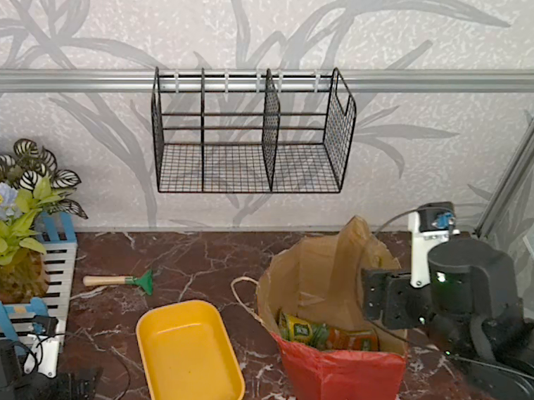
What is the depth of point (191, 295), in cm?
112.0
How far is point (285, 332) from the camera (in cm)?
94.7
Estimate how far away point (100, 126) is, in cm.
106.1
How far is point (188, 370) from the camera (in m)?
0.990
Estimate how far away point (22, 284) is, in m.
1.068
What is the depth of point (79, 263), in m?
1.177
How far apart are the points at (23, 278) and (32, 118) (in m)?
0.325
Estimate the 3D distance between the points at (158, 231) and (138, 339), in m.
0.360
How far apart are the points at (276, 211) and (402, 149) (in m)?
0.310
